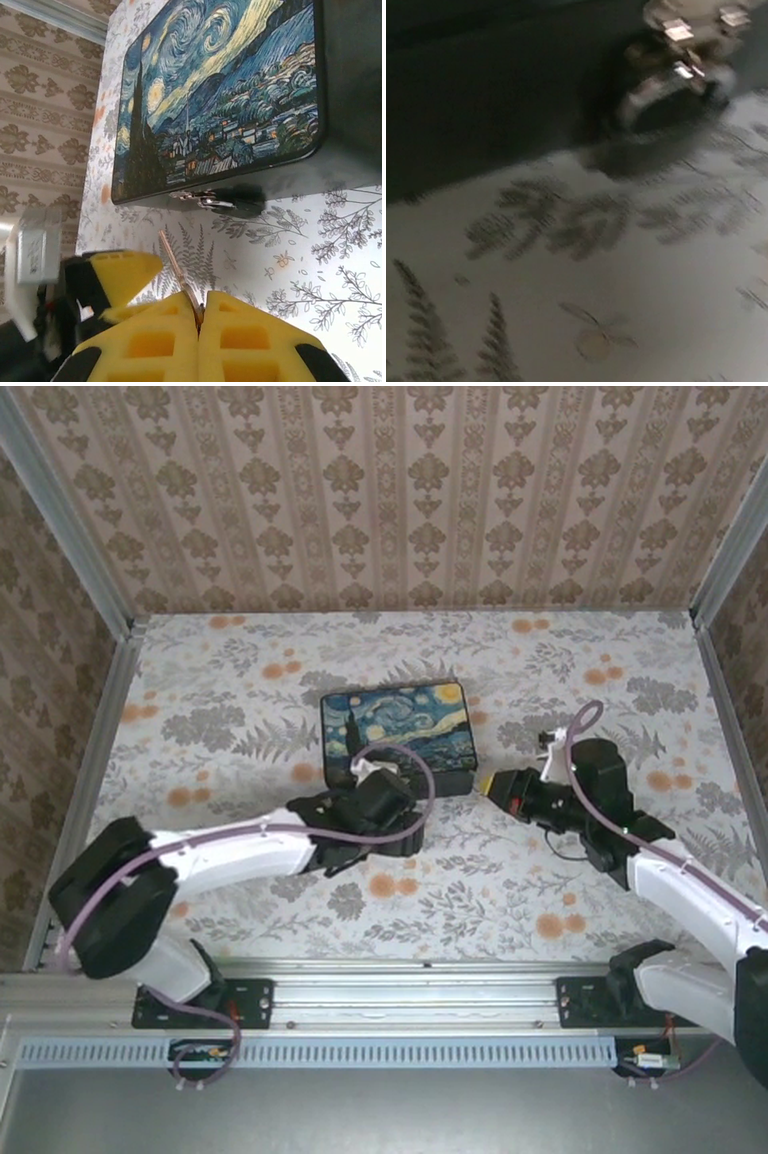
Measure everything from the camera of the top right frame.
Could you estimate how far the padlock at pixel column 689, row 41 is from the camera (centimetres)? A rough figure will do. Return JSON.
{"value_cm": 10}
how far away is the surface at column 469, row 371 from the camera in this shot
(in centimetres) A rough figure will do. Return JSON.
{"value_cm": 15}
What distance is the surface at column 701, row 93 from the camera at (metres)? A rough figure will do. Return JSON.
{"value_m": 0.11}
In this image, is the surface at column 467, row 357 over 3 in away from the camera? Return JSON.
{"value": true}
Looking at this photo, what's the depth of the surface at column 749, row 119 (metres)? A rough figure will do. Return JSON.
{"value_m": 0.16}
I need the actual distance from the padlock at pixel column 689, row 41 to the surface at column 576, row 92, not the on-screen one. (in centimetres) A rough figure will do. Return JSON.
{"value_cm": 3}
